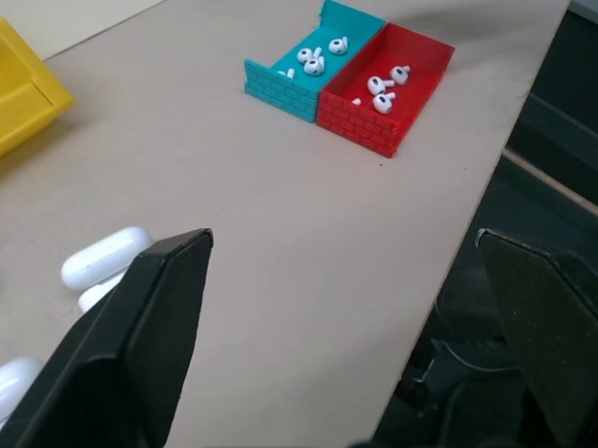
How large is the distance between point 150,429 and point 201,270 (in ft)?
0.125

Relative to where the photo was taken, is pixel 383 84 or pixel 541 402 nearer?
pixel 541 402

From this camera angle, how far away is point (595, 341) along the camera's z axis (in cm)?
6.3

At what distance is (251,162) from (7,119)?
0.526 feet

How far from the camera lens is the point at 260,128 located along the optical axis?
1.069ft

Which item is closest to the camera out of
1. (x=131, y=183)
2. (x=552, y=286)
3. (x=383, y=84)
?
(x=552, y=286)

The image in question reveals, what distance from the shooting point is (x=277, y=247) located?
0.266m

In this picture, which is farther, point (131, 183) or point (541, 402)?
point (131, 183)

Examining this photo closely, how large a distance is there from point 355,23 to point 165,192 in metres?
0.268

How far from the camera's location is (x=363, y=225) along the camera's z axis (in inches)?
11.13

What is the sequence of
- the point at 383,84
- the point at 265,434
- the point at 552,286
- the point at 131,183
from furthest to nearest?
the point at 383,84 > the point at 131,183 > the point at 265,434 > the point at 552,286

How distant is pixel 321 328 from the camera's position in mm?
237

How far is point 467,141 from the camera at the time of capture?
346 millimetres

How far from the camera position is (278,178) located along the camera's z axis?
0.299m

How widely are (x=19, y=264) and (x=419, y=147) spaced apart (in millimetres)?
294

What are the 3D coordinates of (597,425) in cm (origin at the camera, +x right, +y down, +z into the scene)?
(4.7, 3.2, 6.3)

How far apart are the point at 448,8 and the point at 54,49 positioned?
0.425 m

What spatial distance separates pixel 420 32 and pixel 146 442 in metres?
0.474

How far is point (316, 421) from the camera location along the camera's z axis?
20.8 cm

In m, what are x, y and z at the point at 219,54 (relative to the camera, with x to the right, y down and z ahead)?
(-0.074, -0.159, 0.379)

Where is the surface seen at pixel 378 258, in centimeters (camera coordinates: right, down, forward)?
(5.3, 2.3, 26.9)

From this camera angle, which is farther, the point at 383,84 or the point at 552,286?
the point at 383,84

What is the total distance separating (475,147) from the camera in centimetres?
34.3
